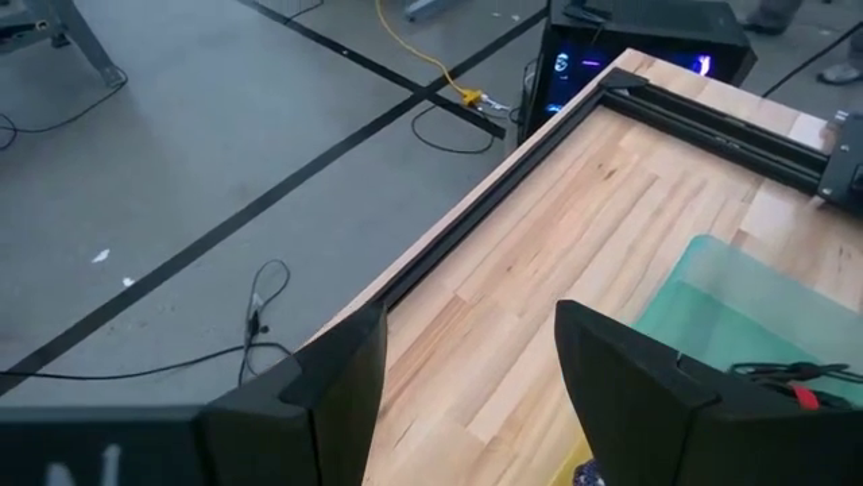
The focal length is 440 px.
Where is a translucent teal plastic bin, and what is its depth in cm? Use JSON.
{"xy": [735, 315], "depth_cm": 46.4}
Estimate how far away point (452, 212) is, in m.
0.535
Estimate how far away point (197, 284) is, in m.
1.463
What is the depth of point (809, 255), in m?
0.511
